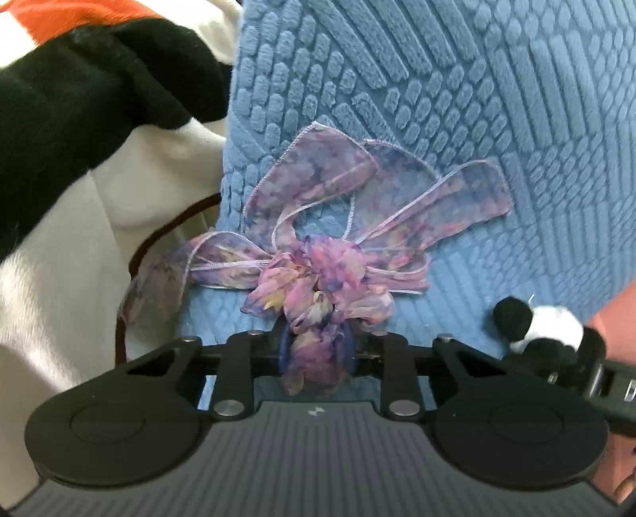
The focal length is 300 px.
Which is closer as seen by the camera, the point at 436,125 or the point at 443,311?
the point at 436,125

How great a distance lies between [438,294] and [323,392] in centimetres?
10.0

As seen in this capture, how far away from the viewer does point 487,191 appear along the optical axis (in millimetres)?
155

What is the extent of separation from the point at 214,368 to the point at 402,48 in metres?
0.144

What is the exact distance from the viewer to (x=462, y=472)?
0.041m

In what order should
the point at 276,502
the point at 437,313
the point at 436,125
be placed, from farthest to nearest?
the point at 437,313
the point at 436,125
the point at 276,502

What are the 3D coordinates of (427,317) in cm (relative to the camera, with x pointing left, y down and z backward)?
(-6.3, 3.7, -17.1)

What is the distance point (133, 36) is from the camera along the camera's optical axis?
3.83 inches

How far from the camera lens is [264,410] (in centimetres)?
6.1

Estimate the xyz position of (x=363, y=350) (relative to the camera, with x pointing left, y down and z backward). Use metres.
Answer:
(-0.014, 0.033, -0.101)

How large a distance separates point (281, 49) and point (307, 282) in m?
0.103

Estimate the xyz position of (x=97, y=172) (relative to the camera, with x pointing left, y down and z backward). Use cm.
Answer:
(10.2, -3.7, -10.4)

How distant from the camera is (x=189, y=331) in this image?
149 mm

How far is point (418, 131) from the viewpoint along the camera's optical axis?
0.134 m

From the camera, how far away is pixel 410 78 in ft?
0.376

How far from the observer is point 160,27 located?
0.346 ft

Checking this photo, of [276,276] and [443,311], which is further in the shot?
[443,311]

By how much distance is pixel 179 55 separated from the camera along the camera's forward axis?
121 millimetres

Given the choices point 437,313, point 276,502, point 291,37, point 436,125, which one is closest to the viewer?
point 276,502

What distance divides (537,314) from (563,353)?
0.041 meters

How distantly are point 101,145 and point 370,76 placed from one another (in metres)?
0.125

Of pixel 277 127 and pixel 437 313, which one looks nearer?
pixel 277 127

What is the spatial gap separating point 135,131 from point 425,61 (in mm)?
144
